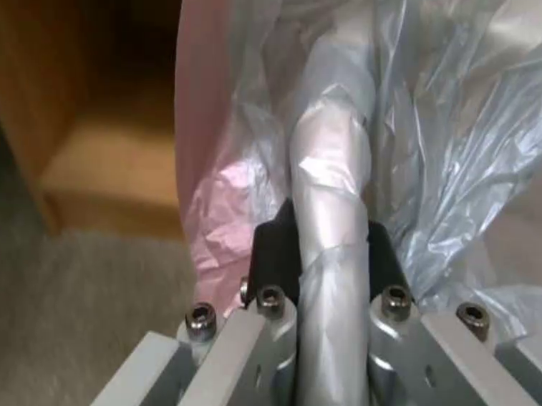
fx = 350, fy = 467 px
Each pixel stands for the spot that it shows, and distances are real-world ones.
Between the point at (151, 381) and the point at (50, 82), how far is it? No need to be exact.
41 cm or so.
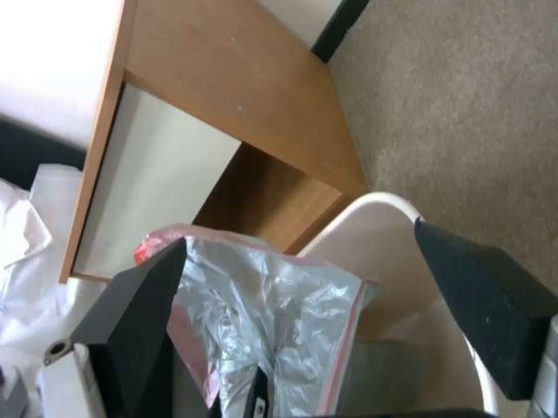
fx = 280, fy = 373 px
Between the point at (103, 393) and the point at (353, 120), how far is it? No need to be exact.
60 cm or so.
